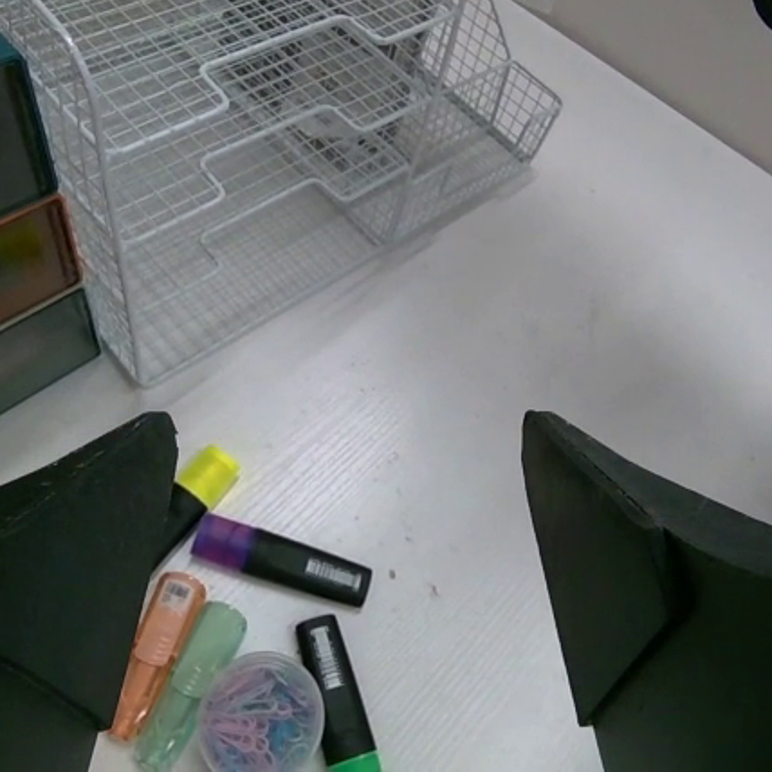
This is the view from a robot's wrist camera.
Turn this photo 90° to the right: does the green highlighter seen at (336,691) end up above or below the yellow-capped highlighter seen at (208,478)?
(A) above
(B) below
B
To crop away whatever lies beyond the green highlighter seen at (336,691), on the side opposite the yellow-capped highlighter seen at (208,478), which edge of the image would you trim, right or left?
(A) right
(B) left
A
